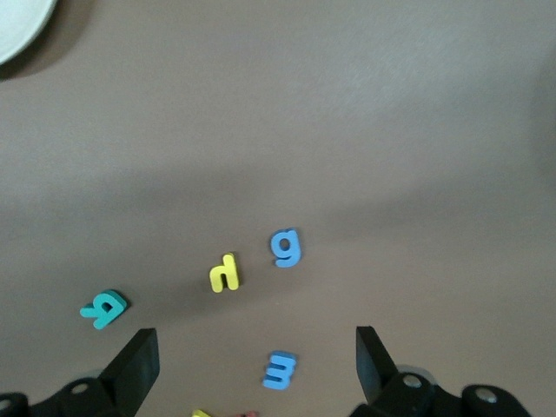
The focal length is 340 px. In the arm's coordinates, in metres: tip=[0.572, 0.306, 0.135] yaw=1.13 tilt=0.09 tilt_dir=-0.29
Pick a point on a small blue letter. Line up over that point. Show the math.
Small blue letter: at (288, 254)
Where the gripper would land: (263, 244)
Offset right in the picture ~ 0.022 m
Offset up in the picture ~ -0.007 m
Picture right, in the arm's axes = (cos(yaw), sin(yaw)) = (cos(1.13), sin(1.13)) = (0.427, 0.904)
Picture up, in the arm's axes = (-sin(yaw), cos(yaw)) = (-0.904, 0.427)
Move = offset right * picture right + offset up * picture up = 0.022 * (0.427, 0.904) + (-0.007) * (-0.904, 0.427) = (0.016, 0.017) m
New position = tip + move = (0.572, 0.306) + (0.016, 0.017) = (0.588, 0.323) m
Distance to move = sqrt(0.016**2 + 0.017**2) = 0.023 m
Lined up to begin with (within 0.02 m)? 0.023 >= 0.02, so no
